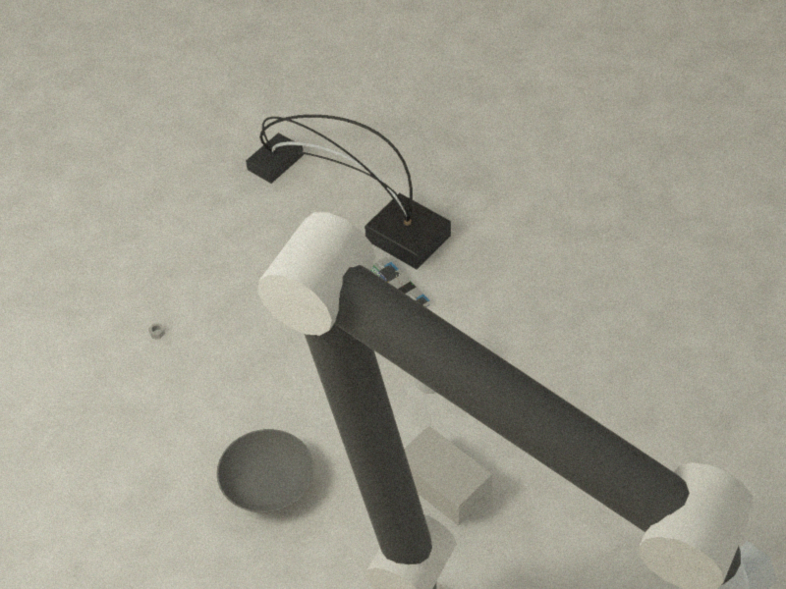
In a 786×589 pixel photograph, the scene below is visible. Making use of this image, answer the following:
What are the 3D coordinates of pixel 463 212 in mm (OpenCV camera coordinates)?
(137, -160, 2651)

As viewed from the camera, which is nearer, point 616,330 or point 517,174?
point 616,330

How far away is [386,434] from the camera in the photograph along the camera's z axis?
171.6cm

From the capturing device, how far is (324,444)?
7.620 feet

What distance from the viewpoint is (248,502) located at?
2.24 m

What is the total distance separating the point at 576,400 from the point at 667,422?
0.16 m

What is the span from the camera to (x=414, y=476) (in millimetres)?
2223

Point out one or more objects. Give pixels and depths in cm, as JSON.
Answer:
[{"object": "box", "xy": [447, 475], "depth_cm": 220.5}]

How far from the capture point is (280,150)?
8.719 feet

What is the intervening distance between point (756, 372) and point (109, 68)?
150.2cm

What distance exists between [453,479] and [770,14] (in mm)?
1422

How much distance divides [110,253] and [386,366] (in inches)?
23.51

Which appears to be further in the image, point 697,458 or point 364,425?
point 697,458

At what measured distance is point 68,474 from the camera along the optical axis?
229.7cm

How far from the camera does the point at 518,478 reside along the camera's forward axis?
7.449ft

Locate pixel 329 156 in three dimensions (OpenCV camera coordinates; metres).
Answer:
(-0.128, -0.279, 2.756)

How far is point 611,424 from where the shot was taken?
2.33m

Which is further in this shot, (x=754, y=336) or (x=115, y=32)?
(x=115, y=32)
